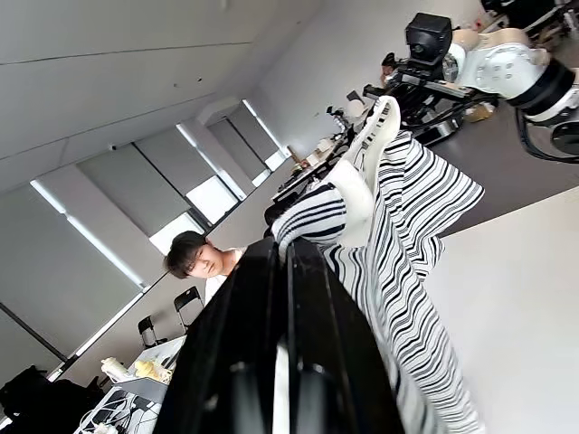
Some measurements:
1. With the spot at (x=263, y=279) as zero, what's the depth of the spot at (x=224, y=254)? Answer in metres. Round it.
1.20 metres
2. Depth estimate for the spot at (x=514, y=40), please. Answer in metres. Round it.
0.31 metres
3. Depth comparison between the spot at (x=394, y=184) and the spot at (x=541, y=102): which is farther?
the spot at (x=541, y=102)
4. Let me know the depth of the spot at (x=416, y=293). Answer in metres. Round it.
0.16 metres
5. So how far away from us is the spot at (x=572, y=406) in this picture? Answer in metres. Round it.
0.33 metres
6. How far does the spot at (x=224, y=254) sit from the spot at (x=514, y=40)? Answer in metres. Round it.
1.16 metres
